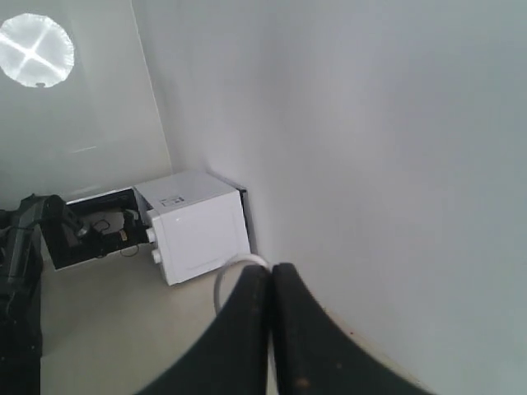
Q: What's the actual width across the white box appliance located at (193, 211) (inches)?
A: Somewhere near 12.2 inches.
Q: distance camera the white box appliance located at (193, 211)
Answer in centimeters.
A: Somewhere near 128.6 centimeters.
